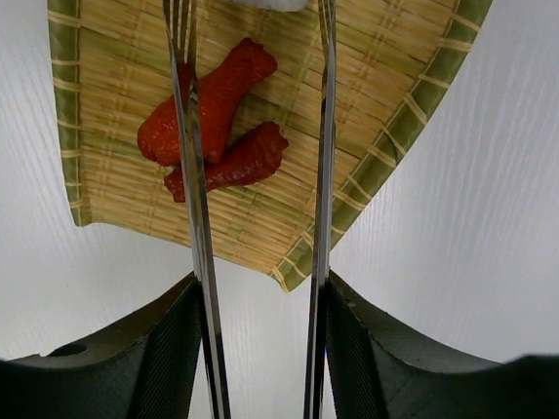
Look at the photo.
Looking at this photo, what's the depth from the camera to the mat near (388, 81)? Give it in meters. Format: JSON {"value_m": 0.175}
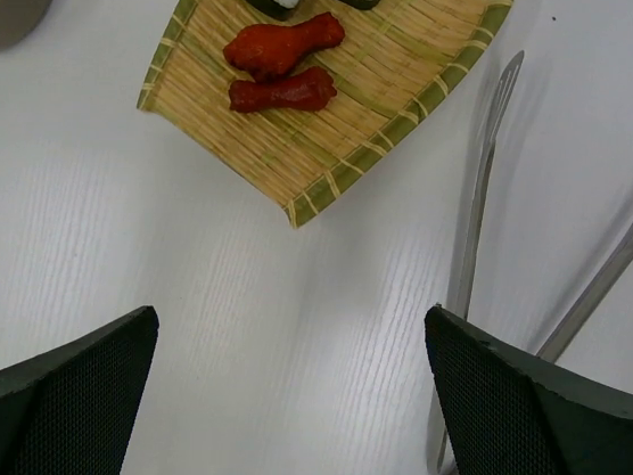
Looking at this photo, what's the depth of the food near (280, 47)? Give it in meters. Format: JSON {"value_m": 0.252}
